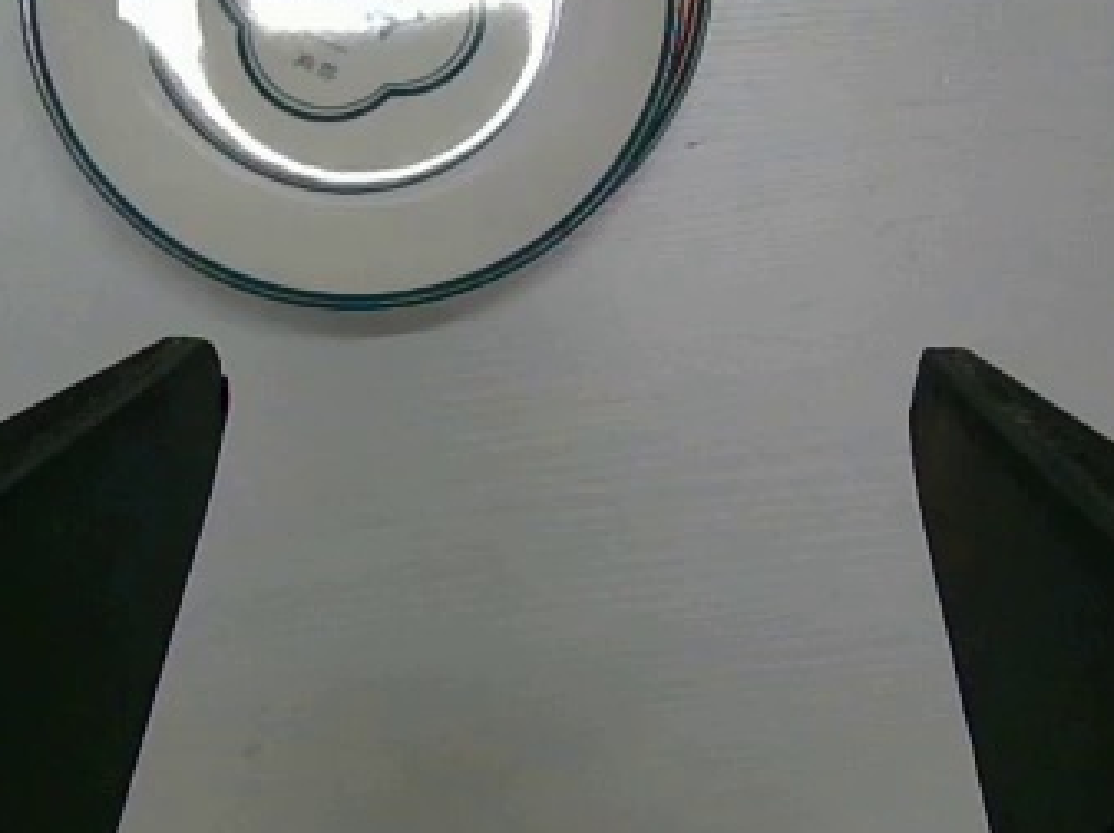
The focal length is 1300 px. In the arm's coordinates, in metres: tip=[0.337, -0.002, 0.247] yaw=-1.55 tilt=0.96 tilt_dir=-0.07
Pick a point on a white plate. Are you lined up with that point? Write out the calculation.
White plate: pixel (355, 8)
Going straight down, the gripper lands at: (492, 335)
Offset right in the picture ≈ -0.039 m
Offset up in the picture ≈ 0.093 m
Picture right, in the arm's axes = (cos(yaw), sin(yaw)) = (cos(-1.55), sin(-1.55)) = (0.021, -1.000)
Picture up, in the arm's axes = (-sin(yaw), cos(yaw)) = (1.000, 0.021)
Move = offset right · picture right + offset up · picture up = -0.039 · (0.021, -1.000) + 0.093 · (1.000, 0.021) = (0.092, 0.041) m
Target = tip + move = (0.337, -0.002) + (0.092, 0.041) = (0.429, 0.039) m
Length of the move = √(0.092² + 0.041²) = 0.101 m
Lined up (within 0.02 m)? 0.101 ≥ 0.02, so no
